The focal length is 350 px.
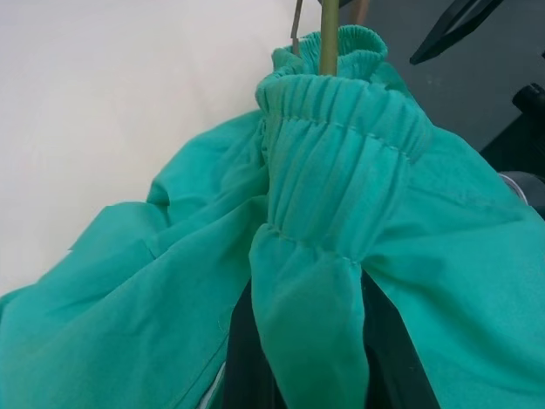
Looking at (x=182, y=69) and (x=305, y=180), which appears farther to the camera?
(x=182, y=69)

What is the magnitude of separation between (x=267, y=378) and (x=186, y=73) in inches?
10.98

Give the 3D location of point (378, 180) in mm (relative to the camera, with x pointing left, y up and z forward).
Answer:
(-19, 4, 62)

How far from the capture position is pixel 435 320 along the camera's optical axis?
0.10 meters

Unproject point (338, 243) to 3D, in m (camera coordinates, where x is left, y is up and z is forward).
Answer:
(-0.012, -0.007, 0.062)

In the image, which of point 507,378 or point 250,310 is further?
point 507,378

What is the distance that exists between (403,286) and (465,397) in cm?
3.2

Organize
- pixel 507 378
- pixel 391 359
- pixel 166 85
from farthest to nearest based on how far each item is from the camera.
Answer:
pixel 166 85 > pixel 507 378 > pixel 391 359

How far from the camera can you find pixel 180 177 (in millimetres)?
156

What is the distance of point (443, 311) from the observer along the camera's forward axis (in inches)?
3.80

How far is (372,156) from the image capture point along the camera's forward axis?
0.203 ft

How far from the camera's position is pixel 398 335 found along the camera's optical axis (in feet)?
0.21

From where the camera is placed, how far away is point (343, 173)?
62 mm

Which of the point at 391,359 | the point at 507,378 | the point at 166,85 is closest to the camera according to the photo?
the point at 391,359

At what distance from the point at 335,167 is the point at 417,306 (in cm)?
5.9

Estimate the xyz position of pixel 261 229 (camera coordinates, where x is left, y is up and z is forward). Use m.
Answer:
(0.002, -0.005, 0.068)

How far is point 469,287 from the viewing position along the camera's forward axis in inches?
3.80

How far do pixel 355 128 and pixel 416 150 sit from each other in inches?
0.47

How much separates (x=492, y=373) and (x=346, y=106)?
8.4 cm

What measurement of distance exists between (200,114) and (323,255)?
0.22 metres

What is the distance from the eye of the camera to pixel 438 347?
95 mm

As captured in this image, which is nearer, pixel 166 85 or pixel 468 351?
pixel 468 351

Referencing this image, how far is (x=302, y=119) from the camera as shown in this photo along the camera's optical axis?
0.07m
